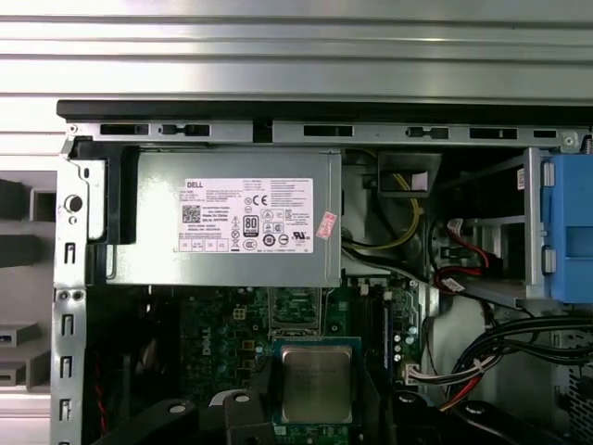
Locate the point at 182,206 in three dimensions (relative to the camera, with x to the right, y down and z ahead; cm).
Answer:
(-6.4, -1.2, 20.9)

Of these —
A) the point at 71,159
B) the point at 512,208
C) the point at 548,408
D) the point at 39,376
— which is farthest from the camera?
the point at 548,408

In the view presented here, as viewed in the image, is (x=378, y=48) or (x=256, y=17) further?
(x=256, y=17)

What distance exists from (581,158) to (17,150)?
47.4cm

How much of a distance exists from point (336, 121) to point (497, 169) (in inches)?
4.87

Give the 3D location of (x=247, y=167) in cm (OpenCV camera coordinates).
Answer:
(-2.7, -3.4, 21.0)

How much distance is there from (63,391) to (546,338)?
34.5cm

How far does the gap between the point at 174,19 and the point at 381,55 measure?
0.271 metres

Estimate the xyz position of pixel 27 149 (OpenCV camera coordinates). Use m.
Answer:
(-0.273, -0.079, 0.370)

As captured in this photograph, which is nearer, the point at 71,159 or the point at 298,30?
the point at 71,159

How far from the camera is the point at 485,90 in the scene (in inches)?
7.85

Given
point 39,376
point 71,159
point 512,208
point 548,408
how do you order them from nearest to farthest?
point 71,159, point 512,208, point 39,376, point 548,408

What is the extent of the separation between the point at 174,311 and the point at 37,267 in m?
0.158

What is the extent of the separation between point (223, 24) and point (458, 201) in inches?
11.36

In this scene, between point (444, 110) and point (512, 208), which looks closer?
point (444, 110)

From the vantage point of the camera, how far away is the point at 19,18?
1.228 feet

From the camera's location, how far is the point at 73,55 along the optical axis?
1.225ft

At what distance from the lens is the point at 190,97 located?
0.199 meters

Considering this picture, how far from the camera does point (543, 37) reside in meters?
0.372

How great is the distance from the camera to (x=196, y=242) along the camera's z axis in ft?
0.686

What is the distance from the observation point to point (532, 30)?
1.221 feet

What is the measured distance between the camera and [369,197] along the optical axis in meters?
0.363

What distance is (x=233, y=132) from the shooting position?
0.201 metres
